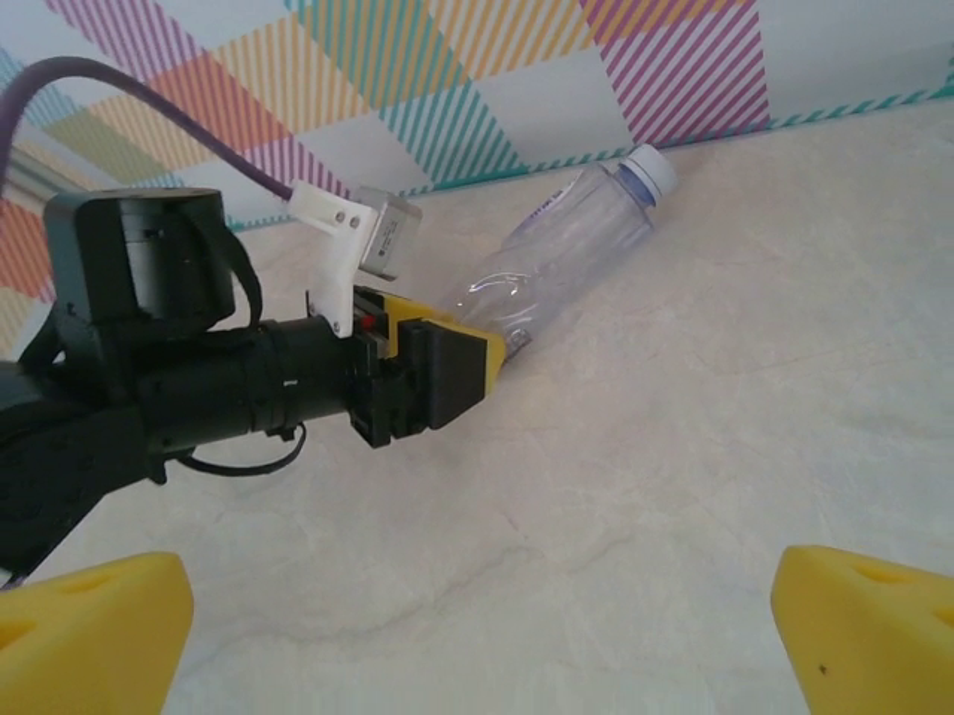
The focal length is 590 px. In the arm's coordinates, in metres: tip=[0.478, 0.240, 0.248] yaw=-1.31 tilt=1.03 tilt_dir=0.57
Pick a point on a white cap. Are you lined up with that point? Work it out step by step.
White cap: at (652, 169)
Spot straight below the gripper: (705, 641)
Error right in the picture ~ 0.024 m (measured parallel to the ground, though from here the point appears left of the landing spot)
Error up in the picture ~ 0.260 m
Picture right, in the arm's axes = (cos(yaw), sin(yaw)) = (cos(-1.31), sin(-1.31)) = (0.258, -0.966)
Picture up, in the arm's axes = (-sin(yaw), cos(yaw)) = (0.966, 0.258)
Move = error right * picture right + error up * picture up = 0.024 * (0.258, -0.966) + 0.260 * (0.966, 0.258) = (0.257, 0.044) m
Goal = tip + move = (0.478, 0.240) + (0.257, 0.044) = (0.735, 0.284) m
Length of the move = sqrt(0.257**2 + 0.044**2) = 0.261 m
Lined up (within 0.02 m)? 0.261 >= 0.02, so no
